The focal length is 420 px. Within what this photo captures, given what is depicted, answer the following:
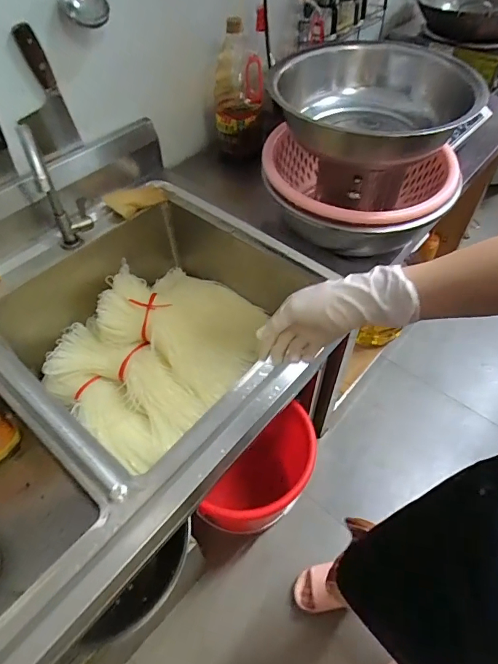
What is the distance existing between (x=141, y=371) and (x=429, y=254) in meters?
1.154

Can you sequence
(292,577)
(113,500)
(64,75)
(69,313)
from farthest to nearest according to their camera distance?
(292,577) > (69,313) > (64,75) > (113,500)

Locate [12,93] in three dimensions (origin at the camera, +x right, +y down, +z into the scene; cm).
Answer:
(-40.6, -41.0, 71.9)

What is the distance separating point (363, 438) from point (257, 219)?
847 millimetres

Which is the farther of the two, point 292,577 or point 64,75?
point 292,577

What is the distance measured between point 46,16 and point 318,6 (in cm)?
64.7

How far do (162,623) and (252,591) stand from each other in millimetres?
246

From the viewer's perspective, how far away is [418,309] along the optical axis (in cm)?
44.3

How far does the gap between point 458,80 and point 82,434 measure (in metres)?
0.875

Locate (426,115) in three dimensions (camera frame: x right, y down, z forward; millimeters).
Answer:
(322, -392, 753)

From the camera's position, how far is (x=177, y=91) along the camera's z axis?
3.100ft

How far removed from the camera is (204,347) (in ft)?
2.984

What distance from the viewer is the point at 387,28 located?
4.496 ft

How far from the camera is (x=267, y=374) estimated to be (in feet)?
2.149

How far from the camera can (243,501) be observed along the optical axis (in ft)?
3.205

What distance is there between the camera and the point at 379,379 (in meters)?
1.432

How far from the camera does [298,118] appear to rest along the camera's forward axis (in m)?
0.632

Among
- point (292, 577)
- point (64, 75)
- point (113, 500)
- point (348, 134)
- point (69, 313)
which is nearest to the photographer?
point (113, 500)

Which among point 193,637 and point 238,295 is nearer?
point 238,295

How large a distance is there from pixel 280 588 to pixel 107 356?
0.800 m

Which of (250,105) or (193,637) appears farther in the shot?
(193,637)

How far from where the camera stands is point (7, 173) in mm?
772

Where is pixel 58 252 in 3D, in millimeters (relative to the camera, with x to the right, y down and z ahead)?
(-369, -155, 819)
